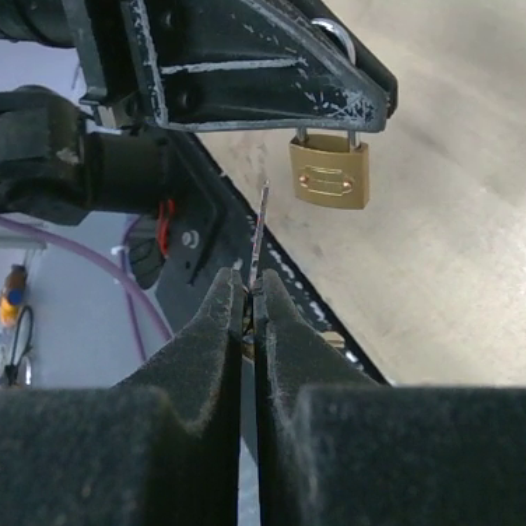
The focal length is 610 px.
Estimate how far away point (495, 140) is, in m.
0.253
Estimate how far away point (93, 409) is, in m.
0.034
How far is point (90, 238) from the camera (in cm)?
64.7
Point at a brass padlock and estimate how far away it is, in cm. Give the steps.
Pixel: (329, 157)
Edges: (291, 169), (368, 169)
Span in pixels = 368 − 291 = 77 px
Actual span ≈ 2.9 cm
Depth = focal length × actual span / span in pixels = 610 × 2.9 / 77 = 23.0 cm
